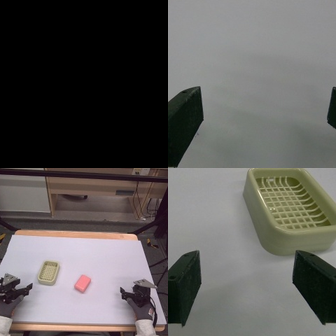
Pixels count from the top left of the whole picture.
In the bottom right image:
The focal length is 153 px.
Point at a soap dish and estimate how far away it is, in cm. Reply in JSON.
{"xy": [293, 210], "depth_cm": 18.6}
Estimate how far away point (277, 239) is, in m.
0.146
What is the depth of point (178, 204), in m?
0.195
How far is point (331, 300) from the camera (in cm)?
6.8
